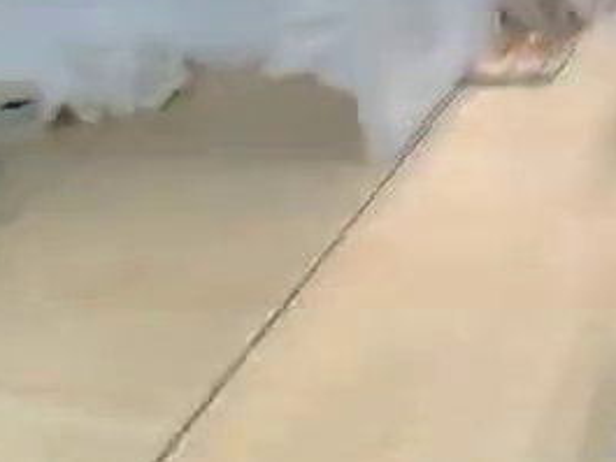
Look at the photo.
(1) Please report the distance between the lens and the point at (112,12). No need to be exact.
Solution: 72 cm
(2) distance from the point at (559,40) to the point at (254,73)? No need to be exact.
Solution: 20 cm
(3) Which one is farther, camera-wise: the point at (254,73) or the point at (389,342)?
Solution: The point at (254,73)
(4) Check whether the distance from the camera to the point at (547,26) exceeds 100 cm. Return a boolean.
Solution: False
(5) What depth does the camera see the point at (75,40) at? No need to be exact.
Solution: 74 cm
(6) What's the distance to the point at (559,40) from the camera position? No need to be exact.
Solution: 59 cm
(7) how far apart the point at (112,12) and the point at (389,342)
No need to be exact.
Solution: 45 cm
